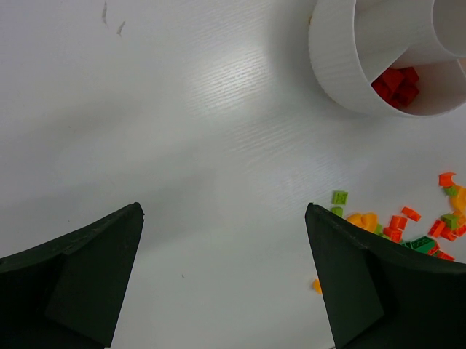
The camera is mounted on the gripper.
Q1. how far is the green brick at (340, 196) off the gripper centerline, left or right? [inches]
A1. 5.2in to the right to line up with the green brick at (340, 196).

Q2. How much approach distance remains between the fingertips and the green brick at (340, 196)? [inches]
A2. That'd be 4.6in.

